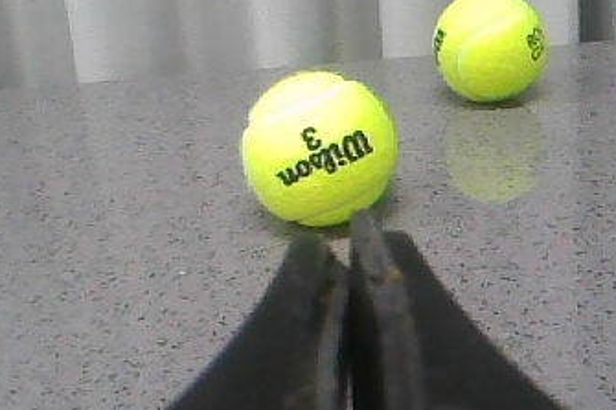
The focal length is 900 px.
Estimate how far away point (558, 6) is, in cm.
66.7
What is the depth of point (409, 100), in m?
0.57
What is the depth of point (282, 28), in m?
0.66
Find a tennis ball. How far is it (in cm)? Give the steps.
Pixel: (320, 136)
Edges: (241, 148), (396, 148)
Span in pixels = 396 - 241 = 155 px
True span: about 6.7 cm
Depth = focal length * true span / span in pixels = 900 * 6.7 / 155 = 38.9 cm
